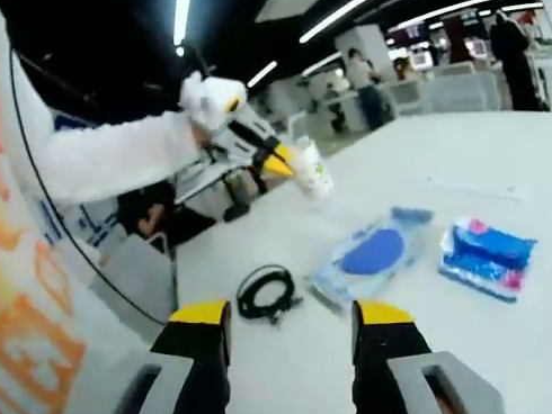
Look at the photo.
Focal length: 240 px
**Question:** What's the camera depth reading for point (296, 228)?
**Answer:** 53.3cm

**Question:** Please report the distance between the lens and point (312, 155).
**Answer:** 34.4cm

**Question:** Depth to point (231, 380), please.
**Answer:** 24.2cm

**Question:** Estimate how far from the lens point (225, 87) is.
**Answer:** 27.1cm

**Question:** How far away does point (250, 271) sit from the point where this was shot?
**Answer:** 45.6cm

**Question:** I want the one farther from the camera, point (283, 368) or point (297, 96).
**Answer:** point (297, 96)

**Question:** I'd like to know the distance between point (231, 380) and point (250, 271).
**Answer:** 23.5cm

